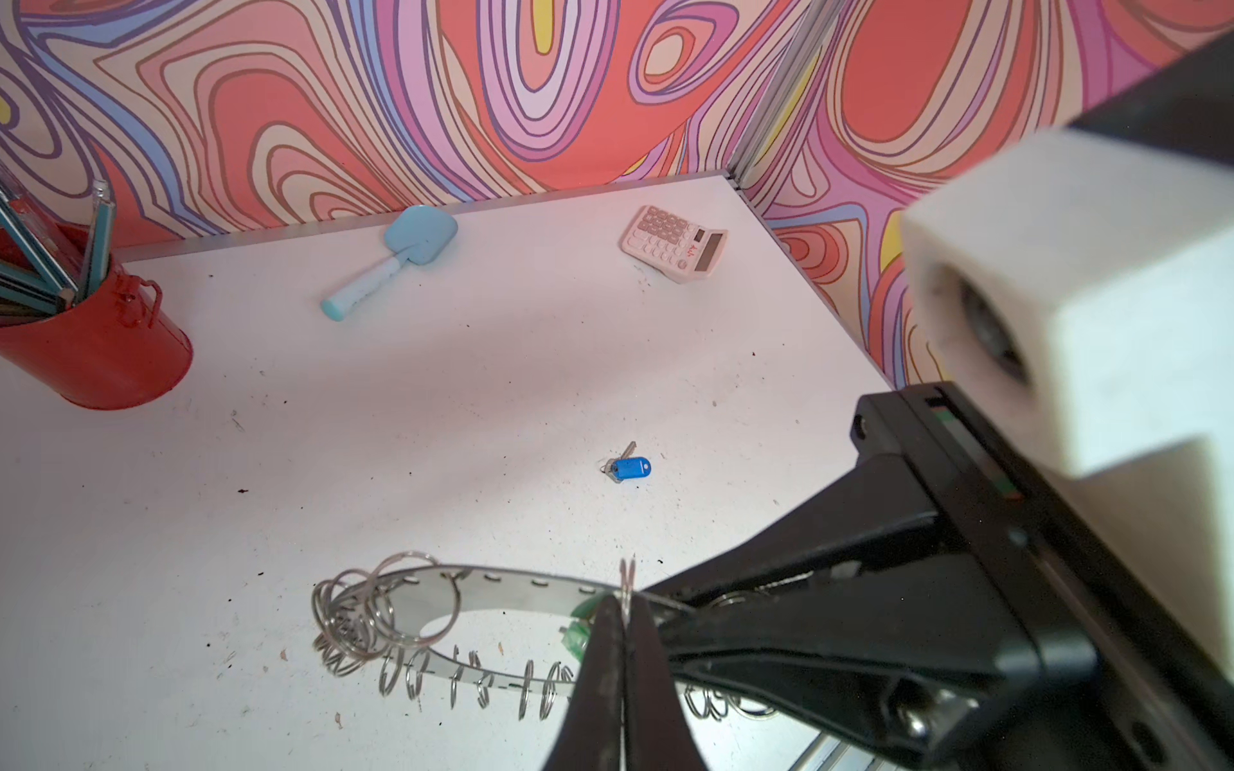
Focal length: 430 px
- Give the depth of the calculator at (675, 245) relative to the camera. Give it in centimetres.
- about 67.1 cm
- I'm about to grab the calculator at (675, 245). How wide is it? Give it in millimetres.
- about 148 mm
